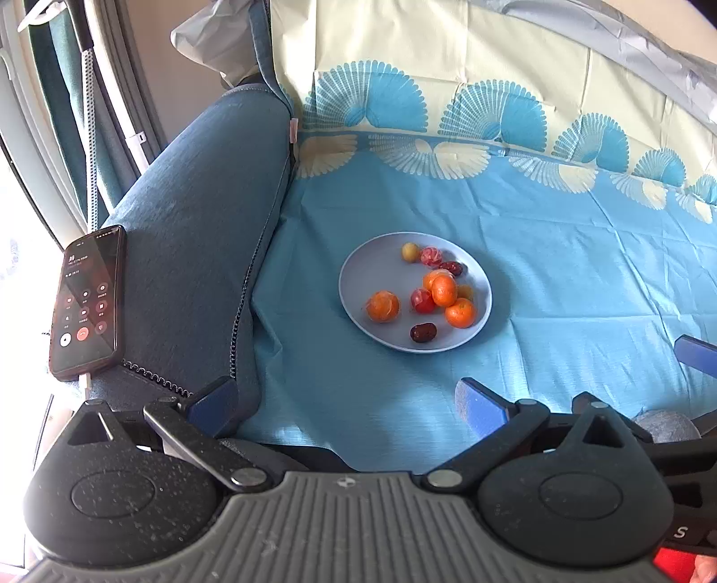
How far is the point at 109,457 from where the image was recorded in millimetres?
55

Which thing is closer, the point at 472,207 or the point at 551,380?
the point at 551,380

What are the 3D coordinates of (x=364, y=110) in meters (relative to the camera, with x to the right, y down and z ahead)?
(0.033, -0.403, 0.631)

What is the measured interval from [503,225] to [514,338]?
23.5 centimetres

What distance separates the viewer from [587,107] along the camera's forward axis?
55.6cm

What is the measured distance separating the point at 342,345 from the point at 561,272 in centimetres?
37.1

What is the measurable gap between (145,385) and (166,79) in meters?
0.96

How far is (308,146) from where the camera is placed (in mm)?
676

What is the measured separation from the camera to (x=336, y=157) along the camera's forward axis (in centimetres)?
67.5

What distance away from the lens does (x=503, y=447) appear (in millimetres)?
71

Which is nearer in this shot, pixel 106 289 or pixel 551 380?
pixel 106 289

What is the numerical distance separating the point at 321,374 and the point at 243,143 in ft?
1.23

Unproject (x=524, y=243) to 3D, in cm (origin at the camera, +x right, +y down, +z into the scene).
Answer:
(29.5, -9.4, 50.2)

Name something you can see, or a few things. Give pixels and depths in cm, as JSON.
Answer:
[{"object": "peeled mandarin", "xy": [383, 305], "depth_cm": 39.3}, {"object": "sofa armrest", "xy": [196, 251], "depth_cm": 32.1}]

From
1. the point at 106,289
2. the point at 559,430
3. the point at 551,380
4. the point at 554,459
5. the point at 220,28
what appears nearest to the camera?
the point at 554,459

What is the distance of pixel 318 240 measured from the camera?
0.51m

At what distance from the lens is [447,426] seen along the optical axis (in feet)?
1.08

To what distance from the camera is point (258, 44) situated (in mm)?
534
